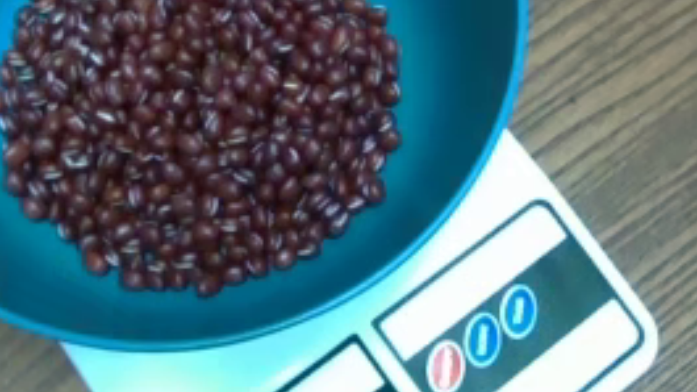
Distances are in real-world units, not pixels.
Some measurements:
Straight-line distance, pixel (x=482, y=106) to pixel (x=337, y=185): 55 mm.
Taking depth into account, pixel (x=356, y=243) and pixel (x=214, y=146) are 48 mm apart.
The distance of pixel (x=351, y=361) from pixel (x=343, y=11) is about 106 mm.
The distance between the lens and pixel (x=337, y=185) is 246 mm.
